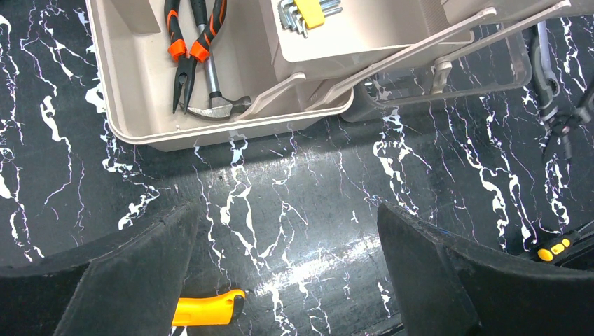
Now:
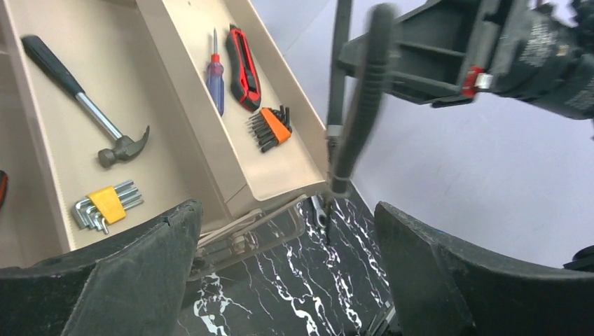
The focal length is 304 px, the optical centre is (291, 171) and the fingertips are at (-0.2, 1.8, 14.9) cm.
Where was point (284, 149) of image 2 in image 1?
out of view
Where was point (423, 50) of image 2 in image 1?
out of view
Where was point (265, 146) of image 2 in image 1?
out of view
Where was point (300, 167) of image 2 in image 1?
out of view
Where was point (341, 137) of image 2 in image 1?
out of view
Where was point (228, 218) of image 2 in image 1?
[440, 26]
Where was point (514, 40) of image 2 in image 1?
out of view
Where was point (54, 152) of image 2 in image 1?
out of view
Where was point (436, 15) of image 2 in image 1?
out of view
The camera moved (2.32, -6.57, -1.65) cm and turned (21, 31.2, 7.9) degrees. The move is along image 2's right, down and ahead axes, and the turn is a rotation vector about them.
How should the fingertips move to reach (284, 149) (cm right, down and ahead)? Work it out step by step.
Match in image 1: out of view, so can't triangulate
Depth ≈ 39.1 cm
Right of the camera = (x − centre x) × depth / focal length = (284 − 291) × 39.1 / 304 = -0.9 cm
Down from the camera = (y − centre y) × depth / focal length = (149 − 171) × 39.1 / 304 = -2.8 cm
From the fingertips = (right, down, depth) − fingertips = (-0.9, -2.8, 39.1) − (-0.2, 1.8, 14.9) = (-0.7, -4.6, 24.2) cm
Is that point where the fingertips would close? no
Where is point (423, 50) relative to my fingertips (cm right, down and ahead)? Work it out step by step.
Match in image 1: out of view, so can't triangulate
Depth ≈ 19.7 cm
Right of the camera = (x − centre x) × depth / focal length = (423 − 291) × 19.7 / 304 = 8.6 cm
Down from the camera = (y − centre y) × depth / focal length = (50 − 171) × 19.7 / 304 = -7.8 cm
From the fingertips = (right, down, depth) − fingertips = (8.6, -7.8, 19.7) − (-0.2, 1.8, 14.9) = (8.8, -9.6, 4.8) cm
Is that point where the fingertips would close? no
